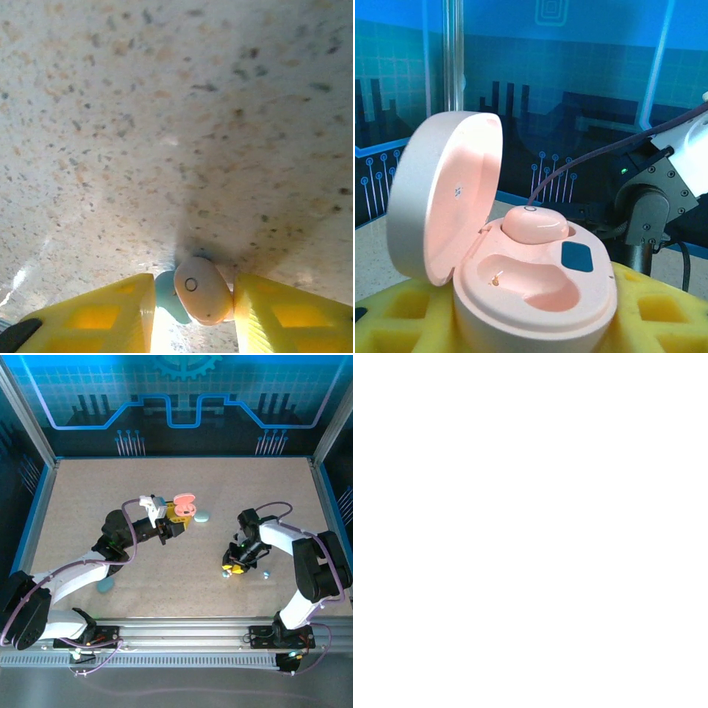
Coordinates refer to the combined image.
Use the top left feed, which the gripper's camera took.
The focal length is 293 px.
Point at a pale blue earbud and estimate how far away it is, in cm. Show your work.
Pixel: (166, 294)
Endpoints: (160, 273), (176, 321)
Size in the image = √((176 − 160)² + (321 − 273)²) = 51 px
Physical size ≈ 1.8 cm
Distance from the camera = focal length × physical size ÷ size in the image = 293 × 1.8 ÷ 51 = 10.3 cm
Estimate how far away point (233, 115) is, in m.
0.063
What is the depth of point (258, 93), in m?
0.058
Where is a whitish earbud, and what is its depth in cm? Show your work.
Pixel: (202, 288)
Endpoints: (184, 260), (221, 322)
Size in the image = √((221 − 184)² + (322 − 260)²) = 72 px
Physical size ≈ 2.2 cm
Distance from the camera = focal length × physical size ÷ size in the image = 293 × 2.2 ÷ 72 = 9.0 cm
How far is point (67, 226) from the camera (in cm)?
12.4
